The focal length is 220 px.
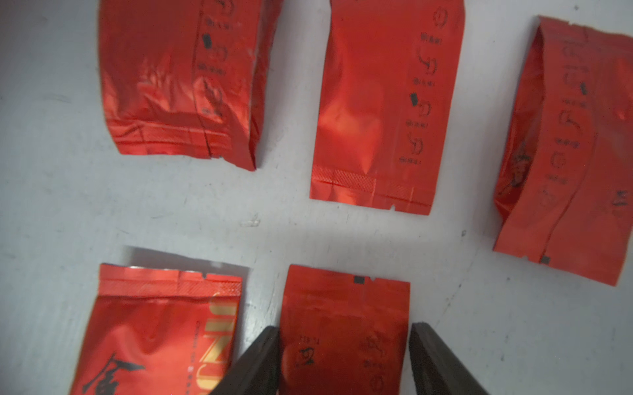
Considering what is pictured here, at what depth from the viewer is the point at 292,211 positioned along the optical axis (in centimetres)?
10.2

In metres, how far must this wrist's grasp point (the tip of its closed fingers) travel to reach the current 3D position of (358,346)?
0.01

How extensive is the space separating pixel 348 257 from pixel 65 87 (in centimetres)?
14.5

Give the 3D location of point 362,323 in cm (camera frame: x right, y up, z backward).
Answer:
(1.4, -4.4, -8.8)

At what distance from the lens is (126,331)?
0.296ft

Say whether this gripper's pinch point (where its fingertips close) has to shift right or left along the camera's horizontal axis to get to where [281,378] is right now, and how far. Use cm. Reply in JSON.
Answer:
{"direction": "left", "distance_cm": 2.3}

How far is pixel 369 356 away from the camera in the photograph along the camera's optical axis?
0.09 metres

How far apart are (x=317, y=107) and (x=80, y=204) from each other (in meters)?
0.11

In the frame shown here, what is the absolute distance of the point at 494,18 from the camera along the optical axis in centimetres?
10.7

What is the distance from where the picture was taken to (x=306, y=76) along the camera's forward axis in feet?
0.34

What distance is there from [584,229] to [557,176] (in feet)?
0.07

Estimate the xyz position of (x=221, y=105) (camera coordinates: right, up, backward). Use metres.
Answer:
(-0.040, 0.035, -0.083)

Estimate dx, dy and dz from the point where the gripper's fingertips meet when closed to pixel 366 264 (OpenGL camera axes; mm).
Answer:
(13, 25, -9)

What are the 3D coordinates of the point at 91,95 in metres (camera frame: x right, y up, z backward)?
(-0.105, 0.045, -0.098)

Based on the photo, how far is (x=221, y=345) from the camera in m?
0.09

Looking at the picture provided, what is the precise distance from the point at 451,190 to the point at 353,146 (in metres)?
0.05

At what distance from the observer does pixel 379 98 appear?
92mm

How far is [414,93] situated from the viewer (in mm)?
92

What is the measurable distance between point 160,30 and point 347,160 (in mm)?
82

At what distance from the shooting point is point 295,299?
0.09 metres

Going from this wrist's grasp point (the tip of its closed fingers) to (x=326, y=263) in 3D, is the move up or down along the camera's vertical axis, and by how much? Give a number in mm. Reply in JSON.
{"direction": "up", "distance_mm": 25}

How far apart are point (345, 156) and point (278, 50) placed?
5.7 cm
